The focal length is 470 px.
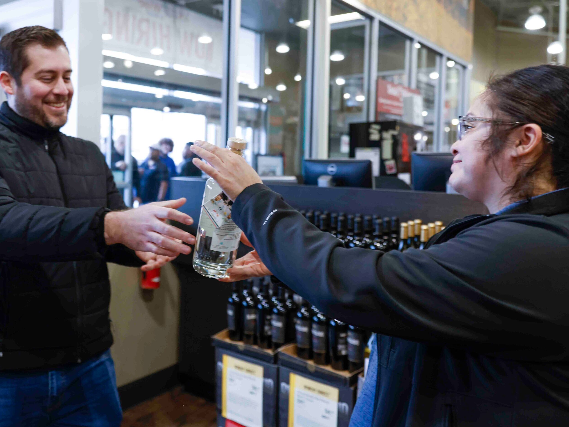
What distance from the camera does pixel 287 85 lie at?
521cm

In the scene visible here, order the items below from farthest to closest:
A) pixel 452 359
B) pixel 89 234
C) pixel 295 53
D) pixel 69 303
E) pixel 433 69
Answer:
pixel 433 69
pixel 295 53
pixel 69 303
pixel 89 234
pixel 452 359

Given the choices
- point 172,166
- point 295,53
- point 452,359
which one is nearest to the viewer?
point 452,359

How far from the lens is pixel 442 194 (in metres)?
2.25

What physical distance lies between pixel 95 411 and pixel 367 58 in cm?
530

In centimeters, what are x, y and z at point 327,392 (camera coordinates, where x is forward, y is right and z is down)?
(207, 19, 79)

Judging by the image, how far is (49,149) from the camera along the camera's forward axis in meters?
1.63

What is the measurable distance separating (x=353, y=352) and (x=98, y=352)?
1.03 m

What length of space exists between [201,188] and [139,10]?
1.71 m

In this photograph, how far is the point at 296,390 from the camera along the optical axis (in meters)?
2.18

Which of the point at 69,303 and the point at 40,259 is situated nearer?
the point at 40,259

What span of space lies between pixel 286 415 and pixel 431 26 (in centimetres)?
661

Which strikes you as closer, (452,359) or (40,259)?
(452,359)

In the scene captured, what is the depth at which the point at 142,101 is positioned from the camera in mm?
3773

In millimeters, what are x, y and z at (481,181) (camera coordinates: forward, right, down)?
(958, 402, -65)

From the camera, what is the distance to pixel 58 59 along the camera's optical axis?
163 cm

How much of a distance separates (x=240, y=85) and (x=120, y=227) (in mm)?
3426

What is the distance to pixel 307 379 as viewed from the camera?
2.14 m

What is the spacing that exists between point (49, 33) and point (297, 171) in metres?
3.84

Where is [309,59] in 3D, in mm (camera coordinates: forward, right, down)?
(5281, 280, -1737)

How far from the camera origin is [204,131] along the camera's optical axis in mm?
4229

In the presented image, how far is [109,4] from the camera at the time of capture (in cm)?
341

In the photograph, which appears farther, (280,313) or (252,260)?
(280,313)
